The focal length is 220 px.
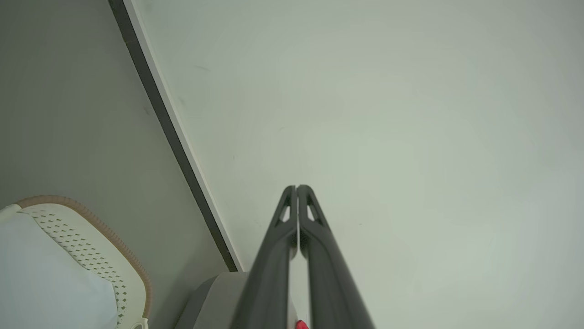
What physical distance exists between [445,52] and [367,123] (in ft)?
0.820

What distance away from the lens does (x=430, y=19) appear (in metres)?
0.507

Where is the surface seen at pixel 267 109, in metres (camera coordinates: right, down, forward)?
(-0.074, -0.190, 0.645)

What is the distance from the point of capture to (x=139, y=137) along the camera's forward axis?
0.609 m

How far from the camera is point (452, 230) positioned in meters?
0.798

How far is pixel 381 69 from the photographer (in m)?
0.570

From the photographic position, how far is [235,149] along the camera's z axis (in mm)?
714

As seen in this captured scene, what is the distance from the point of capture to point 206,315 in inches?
24.33

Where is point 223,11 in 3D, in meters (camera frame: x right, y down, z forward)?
(-0.171, -0.406, 0.534)

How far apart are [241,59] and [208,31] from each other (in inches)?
4.06

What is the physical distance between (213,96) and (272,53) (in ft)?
0.686

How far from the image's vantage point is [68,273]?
0.360m

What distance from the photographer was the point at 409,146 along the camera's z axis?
66.3 centimetres

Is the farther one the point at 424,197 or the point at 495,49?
the point at 424,197

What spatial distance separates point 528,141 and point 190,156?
103.5cm

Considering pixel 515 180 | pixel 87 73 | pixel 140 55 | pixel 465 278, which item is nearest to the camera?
pixel 87 73

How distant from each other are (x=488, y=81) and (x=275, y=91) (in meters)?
0.565

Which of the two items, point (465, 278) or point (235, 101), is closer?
point (235, 101)

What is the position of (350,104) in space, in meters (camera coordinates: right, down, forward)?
(0.161, -0.198, 0.620)

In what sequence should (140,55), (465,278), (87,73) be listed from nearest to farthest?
(87,73) < (140,55) < (465,278)

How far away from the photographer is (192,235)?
0.791 m

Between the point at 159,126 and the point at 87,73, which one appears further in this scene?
the point at 159,126

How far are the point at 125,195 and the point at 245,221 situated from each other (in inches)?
16.16
